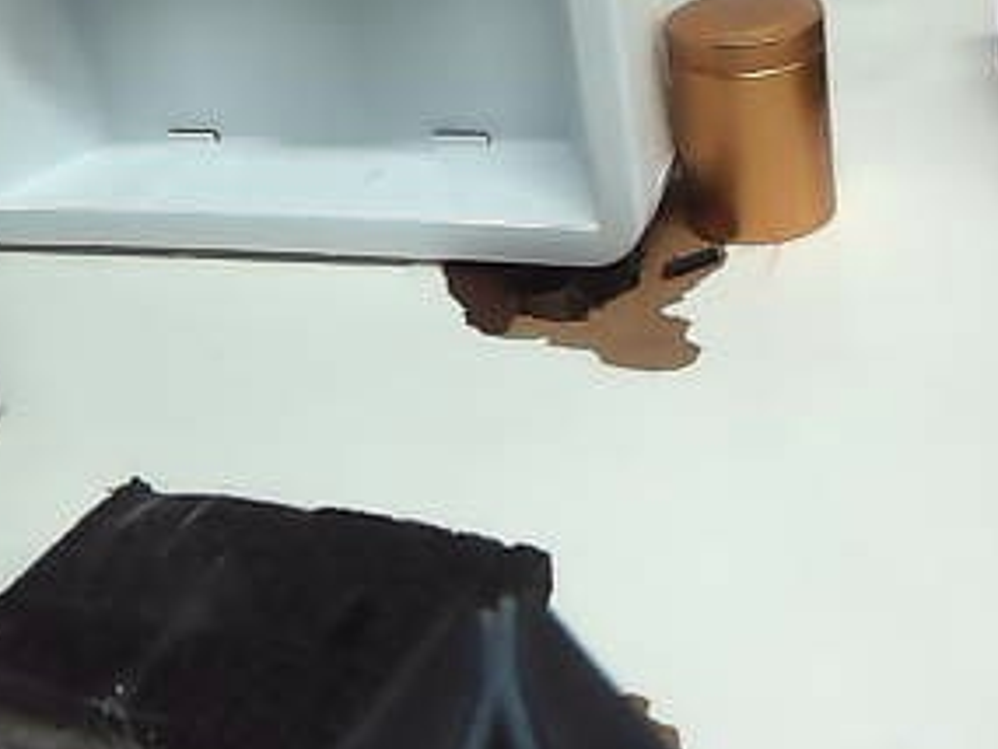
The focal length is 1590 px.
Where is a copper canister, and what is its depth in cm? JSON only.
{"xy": [747, 89], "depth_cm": 44.9}
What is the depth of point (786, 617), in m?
0.338
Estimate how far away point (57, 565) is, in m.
0.329
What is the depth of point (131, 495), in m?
0.350
